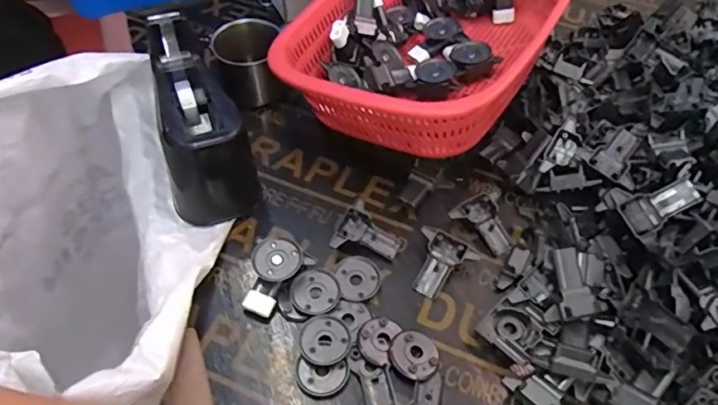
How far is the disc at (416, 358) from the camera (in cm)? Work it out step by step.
Endpoints: (388, 355), (439, 355)
Actual span ≈ 4.1 cm
Span in pixels = 439 − 388 = 51 px
Focal length ≈ 530 px
Depth = focal length × actual span / span in pixels = 530 × 4.1 / 51 = 42.6 cm
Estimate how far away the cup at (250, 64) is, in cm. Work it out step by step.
Endpoints: (248, 18), (248, 109)
Actual span ≈ 10.2 cm
Span in pixels = 109 − 18 = 91 px
Depth = focal length × actual span / span in pixels = 530 × 10.2 / 91 = 59.4 cm
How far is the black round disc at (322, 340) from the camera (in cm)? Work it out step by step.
Endpoints: (298, 340), (351, 340)
Actual span ≈ 4.3 cm
Span in pixels = 351 − 298 = 53 px
Depth = focal length × actual span / span in pixels = 530 × 4.3 / 53 = 43.0 cm
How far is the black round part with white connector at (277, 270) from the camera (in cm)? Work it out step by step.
Endpoints: (295, 242), (242, 306)
Actual span ≈ 7.4 cm
Span in pixels = √((295 − 242)² + (306 − 242)²) = 83 px
Depth = focal length × actual span / span in pixels = 530 × 7.4 / 83 = 47.3 cm
